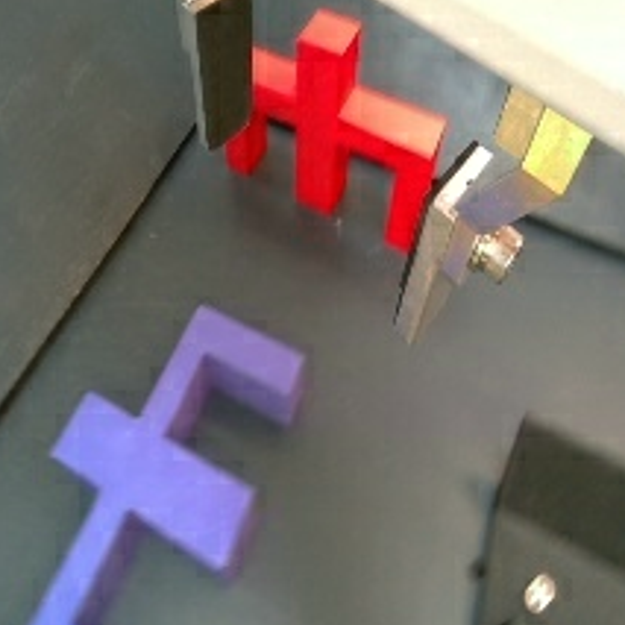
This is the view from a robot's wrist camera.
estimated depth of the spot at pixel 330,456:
26 centimetres
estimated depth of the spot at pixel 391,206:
32 centimetres
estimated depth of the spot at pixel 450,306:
32 centimetres
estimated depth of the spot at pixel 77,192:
30 centimetres
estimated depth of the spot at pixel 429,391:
29 centimetres
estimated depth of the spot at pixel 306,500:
25 centimetres
